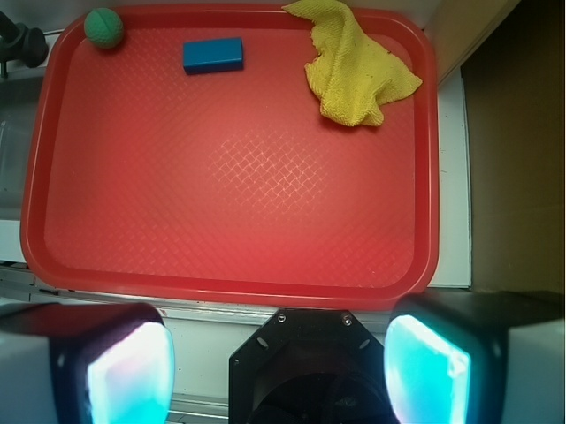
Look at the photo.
What's the depth of pixel (292, 19) in this frame in millimetres?
295 millimetres

What's the depth of pixel (316, 18) in this frame in millimetres?
286 millimetres

What's the depth of pixel (553, 232) in this frame in millimetres?
193 millimetres

